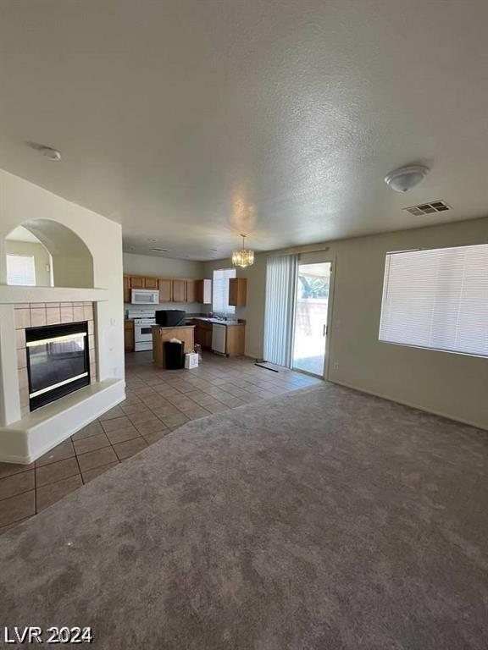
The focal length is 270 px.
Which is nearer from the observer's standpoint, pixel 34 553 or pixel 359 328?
pixel 34 553

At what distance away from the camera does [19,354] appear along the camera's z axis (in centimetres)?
256

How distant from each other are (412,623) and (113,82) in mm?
3029

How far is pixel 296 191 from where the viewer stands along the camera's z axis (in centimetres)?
260

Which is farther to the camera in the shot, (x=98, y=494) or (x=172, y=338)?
(x=172, y=338)

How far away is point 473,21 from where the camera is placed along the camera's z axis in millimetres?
959

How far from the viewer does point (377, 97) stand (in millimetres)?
1338

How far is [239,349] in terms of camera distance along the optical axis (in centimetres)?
698

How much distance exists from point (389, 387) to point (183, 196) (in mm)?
4021

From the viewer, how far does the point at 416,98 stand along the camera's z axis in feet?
4.38

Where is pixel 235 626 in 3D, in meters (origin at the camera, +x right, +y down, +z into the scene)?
(-0.04, 1.44, 1.26)

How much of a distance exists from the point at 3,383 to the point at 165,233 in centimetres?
316

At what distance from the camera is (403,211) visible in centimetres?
309

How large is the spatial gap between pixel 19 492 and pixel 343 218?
4285mm

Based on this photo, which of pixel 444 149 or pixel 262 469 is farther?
pixel 262 469

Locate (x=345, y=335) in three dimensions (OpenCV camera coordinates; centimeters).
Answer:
(181, 19, 476)

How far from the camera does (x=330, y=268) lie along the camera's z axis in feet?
16.2

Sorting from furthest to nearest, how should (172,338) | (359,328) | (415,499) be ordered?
(172,338), (359,328), (415,499)

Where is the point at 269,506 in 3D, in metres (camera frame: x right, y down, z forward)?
(0.19, 1.37, 2.01)

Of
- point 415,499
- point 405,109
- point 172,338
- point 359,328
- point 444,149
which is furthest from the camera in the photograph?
point 172,338

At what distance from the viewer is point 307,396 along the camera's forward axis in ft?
14.0

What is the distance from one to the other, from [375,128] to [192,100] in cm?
107

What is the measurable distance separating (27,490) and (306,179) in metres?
3.42
